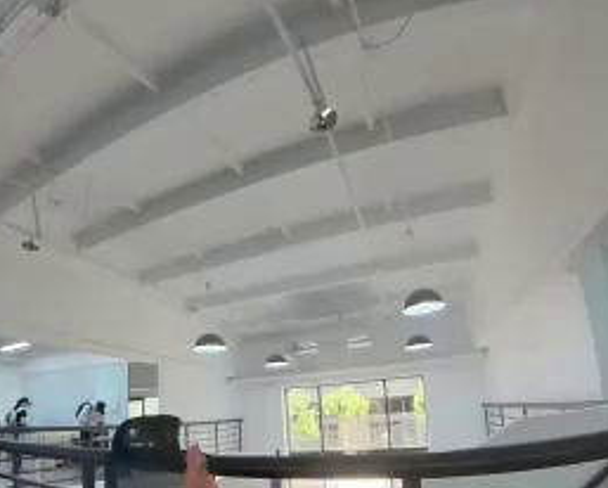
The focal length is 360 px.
(1) Estimate depth: the spot at pixel [438, 363].
Solution: Roughly 5.88 m.
(2) depth from camera for the spot at pixel [419, 79]
Solution: It's roughly 3.29 m from the lens.
(3) is the spot at pixel [150, 212] more distant from the lens than the spot at pixel [476, 117]
Solution: yep
(4) What's the distance to the spot at pixel [483, 200] from the camera position?
Solution: I'd estimate 4.70 m.
(5) Quick one: depth of the spot at pixel [188, 67]?
Solution: It's roughly 2.68 m from the lens.
(6) Checking: how far is the spot at pixel [240, 252] from my camera right now?
Solution: It's 5.37 m away.
(7) From the spot at pixel [240, 252], how far is the spot at pixel [150, 212]?
Solution: The distance is about 1.58 m.
